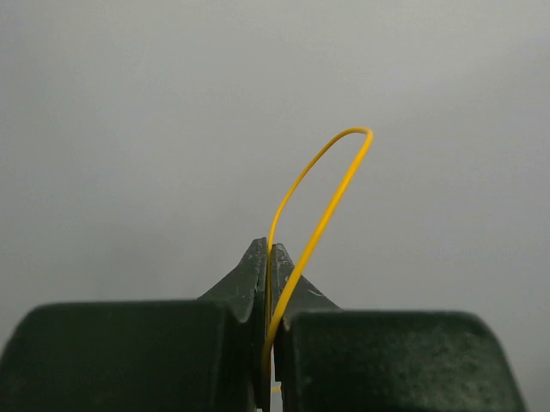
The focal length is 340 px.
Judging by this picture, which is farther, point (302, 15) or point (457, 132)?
point (457, 132)

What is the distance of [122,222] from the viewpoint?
0.783 feet

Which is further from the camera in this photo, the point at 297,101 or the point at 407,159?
the point at 407,159

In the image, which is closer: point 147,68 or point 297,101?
point 147,68

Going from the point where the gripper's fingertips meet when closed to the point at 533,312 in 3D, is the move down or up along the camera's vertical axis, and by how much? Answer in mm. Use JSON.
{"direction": "down", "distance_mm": 88}

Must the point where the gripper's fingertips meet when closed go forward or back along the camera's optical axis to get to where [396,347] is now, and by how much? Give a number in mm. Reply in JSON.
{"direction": "back", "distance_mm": 116}

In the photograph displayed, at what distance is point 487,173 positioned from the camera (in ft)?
0.890

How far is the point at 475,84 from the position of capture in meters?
0.241

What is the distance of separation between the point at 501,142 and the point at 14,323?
31.4cm

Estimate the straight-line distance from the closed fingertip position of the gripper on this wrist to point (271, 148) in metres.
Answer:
0.106

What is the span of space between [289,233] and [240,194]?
1.88 inches

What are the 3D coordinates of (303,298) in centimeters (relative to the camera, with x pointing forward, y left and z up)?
(8.6, -0.7, -2.3)

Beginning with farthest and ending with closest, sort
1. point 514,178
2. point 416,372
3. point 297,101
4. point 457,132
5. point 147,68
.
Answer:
1. point 514,178
2. point 457,132
3. point 297,101
4. point 147,68
5. point 416,372

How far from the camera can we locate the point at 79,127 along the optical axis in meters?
0.210

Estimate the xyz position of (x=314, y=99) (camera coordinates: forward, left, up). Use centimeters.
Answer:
(22.7, -2.6, 7.4)

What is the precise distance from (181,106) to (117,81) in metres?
0.040

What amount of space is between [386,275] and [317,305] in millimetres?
234

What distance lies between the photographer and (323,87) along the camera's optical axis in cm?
22.5

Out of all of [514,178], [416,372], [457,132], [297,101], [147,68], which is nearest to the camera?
[416,372]

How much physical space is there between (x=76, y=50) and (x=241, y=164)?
0.119 metres

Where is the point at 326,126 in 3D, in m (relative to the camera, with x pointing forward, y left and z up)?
(0.235, -0.036, 0.058)

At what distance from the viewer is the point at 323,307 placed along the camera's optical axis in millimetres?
81

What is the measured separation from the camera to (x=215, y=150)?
22.9 centimetres

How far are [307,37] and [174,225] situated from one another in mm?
157

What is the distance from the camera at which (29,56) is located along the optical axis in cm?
19.1

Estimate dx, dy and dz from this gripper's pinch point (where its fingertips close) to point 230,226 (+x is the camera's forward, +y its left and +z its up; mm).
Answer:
(104, 32, 6)

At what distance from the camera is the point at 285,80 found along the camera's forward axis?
219 mm
